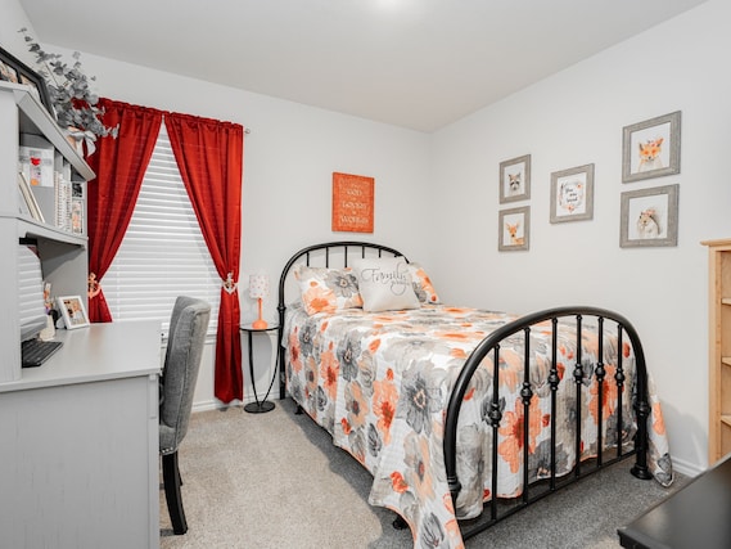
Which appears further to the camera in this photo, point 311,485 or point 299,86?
point 299,86

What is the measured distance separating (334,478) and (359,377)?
0.55 m

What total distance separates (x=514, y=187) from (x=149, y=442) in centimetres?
284

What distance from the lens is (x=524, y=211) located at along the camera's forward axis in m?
2.93

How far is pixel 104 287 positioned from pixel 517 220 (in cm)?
299

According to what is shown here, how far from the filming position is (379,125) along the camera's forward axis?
145 inches

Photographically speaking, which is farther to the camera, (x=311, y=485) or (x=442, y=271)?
(x=442, y=271)

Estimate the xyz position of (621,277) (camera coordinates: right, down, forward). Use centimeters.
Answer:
(156, 2, 234)

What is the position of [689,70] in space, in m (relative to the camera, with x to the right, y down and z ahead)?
(1.73, -1.09, 2.04)

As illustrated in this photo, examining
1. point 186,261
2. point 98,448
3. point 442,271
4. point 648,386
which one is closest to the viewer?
point 98,448

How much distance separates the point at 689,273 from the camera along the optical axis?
204cm

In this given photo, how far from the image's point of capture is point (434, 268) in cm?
389

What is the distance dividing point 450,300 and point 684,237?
1.91 metres

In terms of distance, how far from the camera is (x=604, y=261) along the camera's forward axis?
2.43 meters

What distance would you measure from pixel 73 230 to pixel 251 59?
1.54 meters

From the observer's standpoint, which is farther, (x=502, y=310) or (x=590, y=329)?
(x=502, y=310)

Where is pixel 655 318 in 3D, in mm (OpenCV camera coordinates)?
(1655, 250, 2180)

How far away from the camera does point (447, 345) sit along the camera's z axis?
65.0 inches

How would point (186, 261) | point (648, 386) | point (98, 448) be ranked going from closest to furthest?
1. point (98, 448)
2. point (648, 386)
3. point (186, 261)

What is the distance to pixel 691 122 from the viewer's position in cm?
202

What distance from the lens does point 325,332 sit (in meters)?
2.39

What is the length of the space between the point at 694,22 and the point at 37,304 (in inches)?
135

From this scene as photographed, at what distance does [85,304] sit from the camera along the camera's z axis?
2.23m
